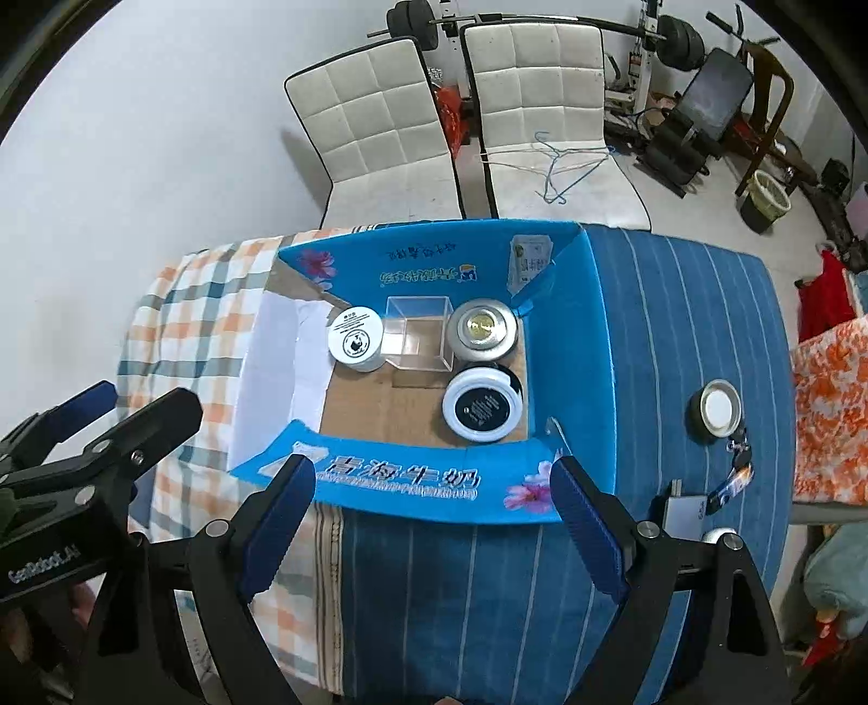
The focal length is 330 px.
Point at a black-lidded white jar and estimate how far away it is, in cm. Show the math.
Pixel: (481, 407)
Edges: (441, 404), (523, 404)
Span in the image = 523 - 441 = 82 px
Actual span ~ 7.1 cm
Depth = focal length * actual span / span in the image = 330 * 7.1 / 82 = 28.6 cm
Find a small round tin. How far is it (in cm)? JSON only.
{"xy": [716, 407], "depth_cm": 25.8}
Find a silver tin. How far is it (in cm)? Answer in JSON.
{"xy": [484, 331], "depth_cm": 29.9}
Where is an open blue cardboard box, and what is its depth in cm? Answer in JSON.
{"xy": [417, 255], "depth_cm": 31.4}
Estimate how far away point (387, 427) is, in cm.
35.2
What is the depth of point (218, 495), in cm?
37.9
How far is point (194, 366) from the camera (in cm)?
44.8
